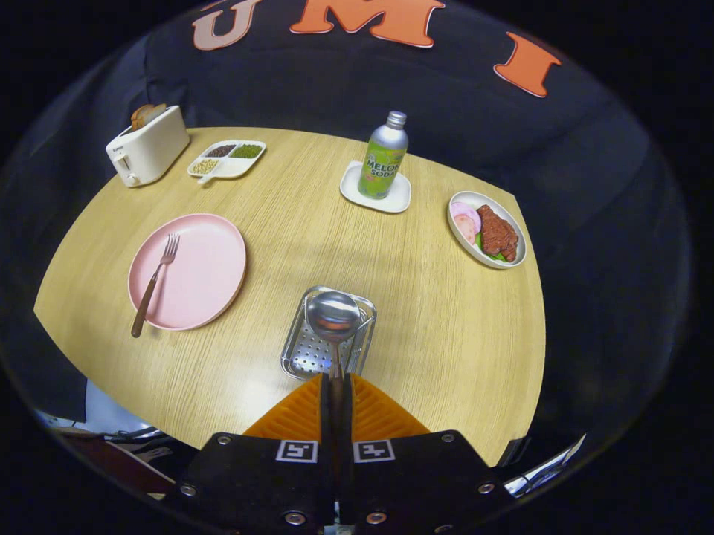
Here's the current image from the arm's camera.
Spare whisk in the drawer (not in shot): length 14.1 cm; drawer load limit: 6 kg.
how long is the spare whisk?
The spare whisk is 14.1 cm long.
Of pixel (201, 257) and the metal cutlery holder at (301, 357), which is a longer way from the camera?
pixel (201, 257)
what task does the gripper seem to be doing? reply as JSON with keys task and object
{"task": "picking up or placing a utensil at the metal tray", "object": "spoon or ladle"}
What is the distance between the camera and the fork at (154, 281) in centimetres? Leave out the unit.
26.1
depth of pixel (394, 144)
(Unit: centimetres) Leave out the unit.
31.0
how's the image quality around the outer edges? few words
Dark vignette with fisheye distortion
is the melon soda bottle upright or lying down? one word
Upright
